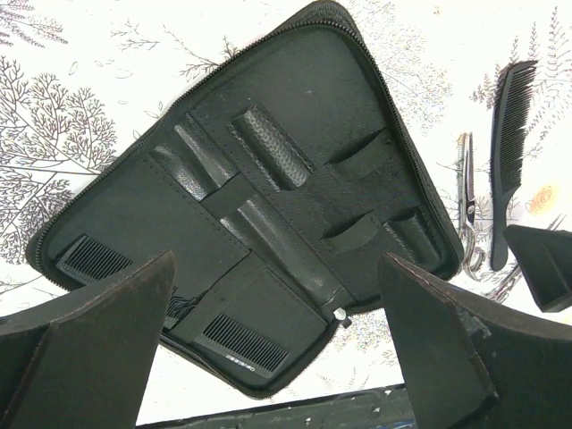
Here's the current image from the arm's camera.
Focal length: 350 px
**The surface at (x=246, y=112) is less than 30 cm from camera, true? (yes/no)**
yes

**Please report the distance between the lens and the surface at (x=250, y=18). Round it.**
~18 cm

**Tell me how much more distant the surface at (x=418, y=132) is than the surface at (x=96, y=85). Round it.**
~8 cm

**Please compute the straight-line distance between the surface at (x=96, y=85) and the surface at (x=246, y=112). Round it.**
~8 cm

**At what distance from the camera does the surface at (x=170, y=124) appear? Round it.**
~18 cm

